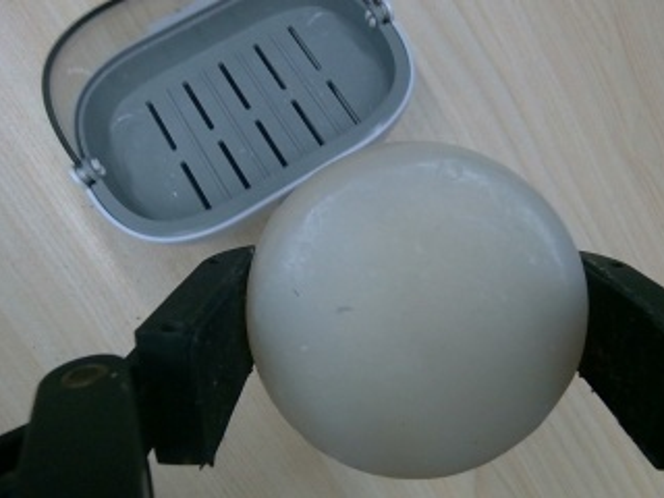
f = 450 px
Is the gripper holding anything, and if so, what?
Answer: Yes, it is holding a smooth, off-white round object between its two black jaws.
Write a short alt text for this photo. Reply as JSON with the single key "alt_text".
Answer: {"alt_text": "A robot gripper holds a pale round object near a grey slotted tray with a handle on a light wood-grain surface."}
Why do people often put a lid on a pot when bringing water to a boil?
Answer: A lid traps heat and steam, so the water boils sooner.
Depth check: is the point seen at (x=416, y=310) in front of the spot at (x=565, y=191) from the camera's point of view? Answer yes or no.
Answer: Yes
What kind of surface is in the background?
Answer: A light wood-grain surface
